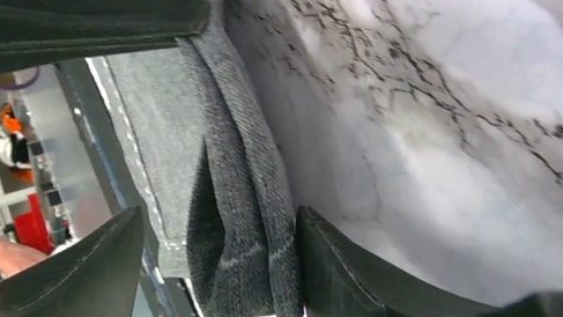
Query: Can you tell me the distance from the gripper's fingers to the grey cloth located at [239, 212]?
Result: 8 millimetres
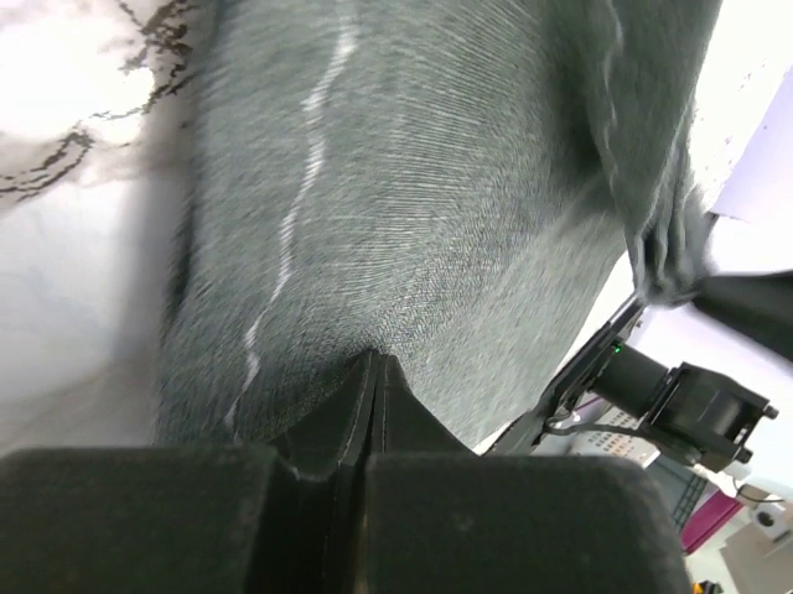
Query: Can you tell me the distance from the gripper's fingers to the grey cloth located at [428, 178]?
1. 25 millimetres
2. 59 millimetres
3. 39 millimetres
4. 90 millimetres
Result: 2
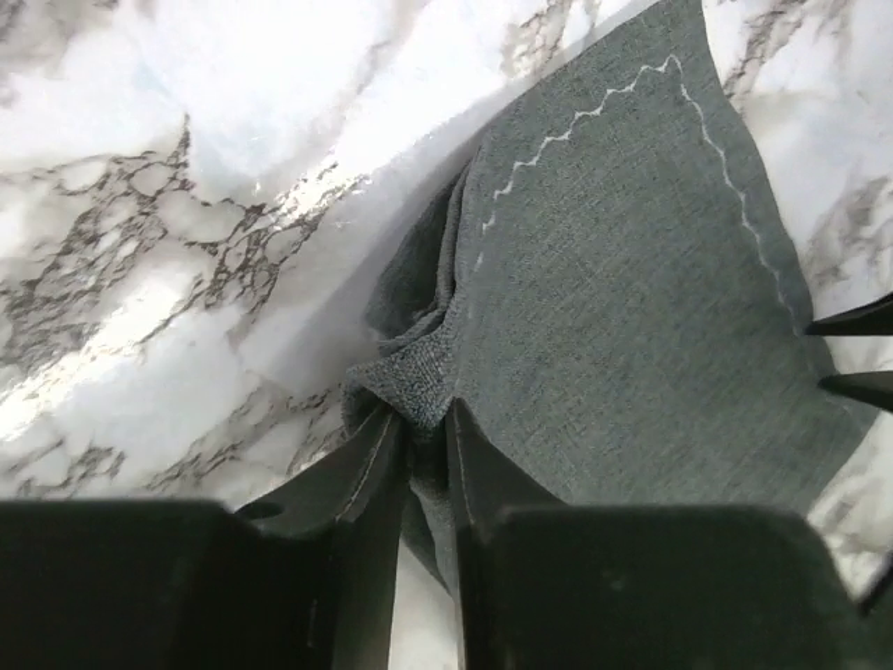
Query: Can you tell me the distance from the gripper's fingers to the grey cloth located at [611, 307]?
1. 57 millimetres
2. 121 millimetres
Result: 2
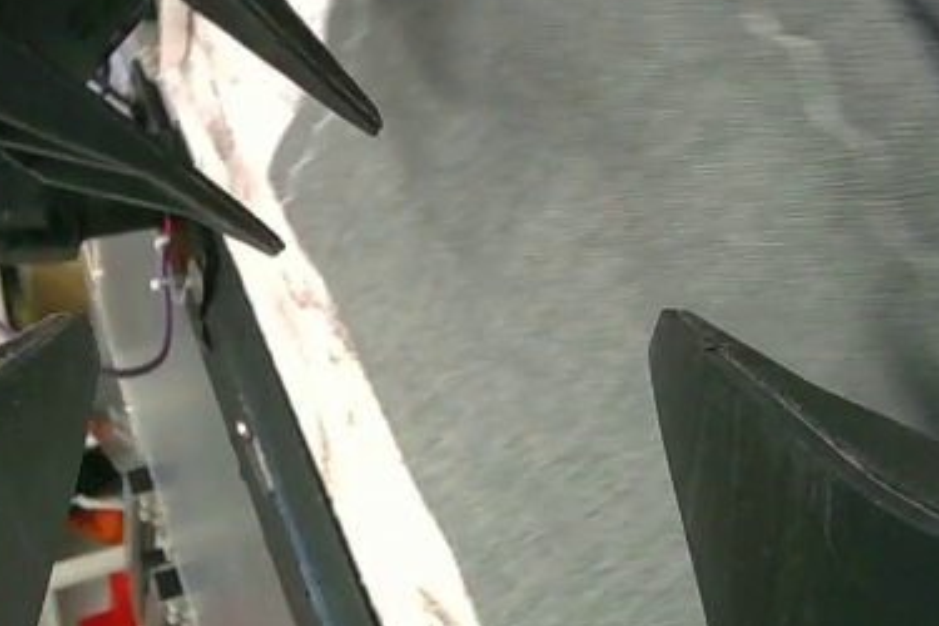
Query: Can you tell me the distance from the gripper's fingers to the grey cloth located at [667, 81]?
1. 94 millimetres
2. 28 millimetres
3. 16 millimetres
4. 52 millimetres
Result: 1
